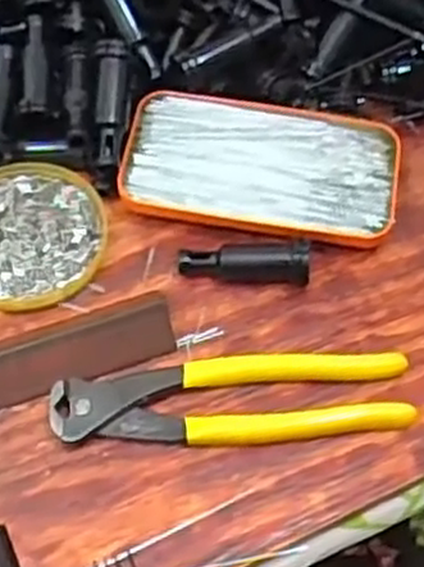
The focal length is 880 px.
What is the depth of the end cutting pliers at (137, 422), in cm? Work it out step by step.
Edge pixels: (49, 424), (416, 408)
True size across the line of sight ≈ 17.1 cm
Apparent size = √((416 - 49)² + (424 - 408)²) = 367 px
Distance from the camera = focal length · true size / apparent size = 880 · 17.1 / 367 = 41.0 cm
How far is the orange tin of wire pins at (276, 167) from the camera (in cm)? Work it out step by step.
Edge pixels: (125, 146), (397, 189)
True size across the line of sight ≈ 14.8 cm
Apparent size = √((397 - 125)² + (189 - 146)²) = 275 px
Distance from the camera = focal length · true size / apparent size = 880 · 14.8 / 275 = 47.4 cm
